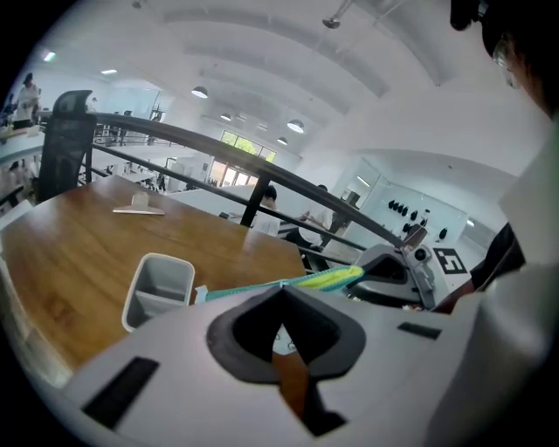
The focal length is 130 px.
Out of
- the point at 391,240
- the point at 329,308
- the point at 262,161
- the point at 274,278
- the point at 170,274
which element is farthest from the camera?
the point at 391,240

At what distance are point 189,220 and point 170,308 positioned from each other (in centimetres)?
34.3

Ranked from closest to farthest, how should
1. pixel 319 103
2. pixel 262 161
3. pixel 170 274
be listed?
pixel 170 274 < pixel 262 161 < pixel 319 103

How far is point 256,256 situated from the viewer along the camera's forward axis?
1.434 ft

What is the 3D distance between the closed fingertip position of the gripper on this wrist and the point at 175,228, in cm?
41.9

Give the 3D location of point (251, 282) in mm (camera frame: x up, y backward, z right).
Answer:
(-169, -334, -76)

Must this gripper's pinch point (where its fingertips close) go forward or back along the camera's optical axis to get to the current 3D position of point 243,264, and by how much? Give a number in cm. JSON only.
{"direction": "forward", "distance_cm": 27.0}

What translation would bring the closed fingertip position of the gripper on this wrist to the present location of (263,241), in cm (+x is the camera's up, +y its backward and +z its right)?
(-3.3, -42.6, -7.6)

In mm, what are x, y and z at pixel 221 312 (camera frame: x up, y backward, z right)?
(-52, -62, -33)

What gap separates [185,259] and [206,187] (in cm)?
45.1

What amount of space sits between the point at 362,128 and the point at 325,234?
3.168 meters

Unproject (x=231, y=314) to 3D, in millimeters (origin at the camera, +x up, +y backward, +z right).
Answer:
(-53, -61, -27)

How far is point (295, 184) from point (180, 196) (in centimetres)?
217.0

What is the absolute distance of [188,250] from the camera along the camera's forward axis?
0.318 meters

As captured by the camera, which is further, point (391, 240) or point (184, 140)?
point (391, 240)

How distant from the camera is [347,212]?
0.728m

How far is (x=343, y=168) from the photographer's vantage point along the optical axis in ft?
9.881

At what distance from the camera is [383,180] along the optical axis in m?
3.269

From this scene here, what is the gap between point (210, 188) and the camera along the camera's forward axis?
62.3 centimetres

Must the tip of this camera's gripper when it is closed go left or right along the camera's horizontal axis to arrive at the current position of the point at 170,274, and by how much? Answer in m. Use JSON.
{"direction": "left", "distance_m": 0.206}

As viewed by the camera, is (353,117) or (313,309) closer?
(313,309)

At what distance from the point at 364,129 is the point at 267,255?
345.8 centimetres

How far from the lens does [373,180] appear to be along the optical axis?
3.352m

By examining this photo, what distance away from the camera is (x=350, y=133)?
109.88 inches

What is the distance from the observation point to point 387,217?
309.6cm

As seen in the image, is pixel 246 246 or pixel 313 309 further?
pixel 246 246

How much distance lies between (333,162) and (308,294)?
4.158m
